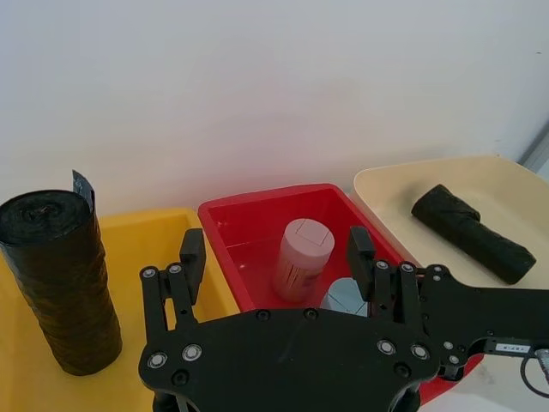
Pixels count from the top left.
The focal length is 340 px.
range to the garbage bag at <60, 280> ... 7.4 in
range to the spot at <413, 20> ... 15.4 in
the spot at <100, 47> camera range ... 10.3 in
